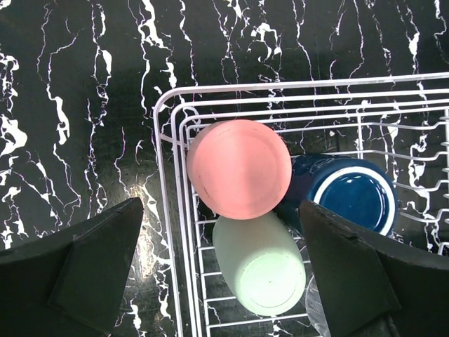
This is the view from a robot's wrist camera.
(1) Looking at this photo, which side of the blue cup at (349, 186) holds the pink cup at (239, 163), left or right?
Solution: Left.
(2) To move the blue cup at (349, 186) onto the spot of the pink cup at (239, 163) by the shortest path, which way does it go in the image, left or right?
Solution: Left.
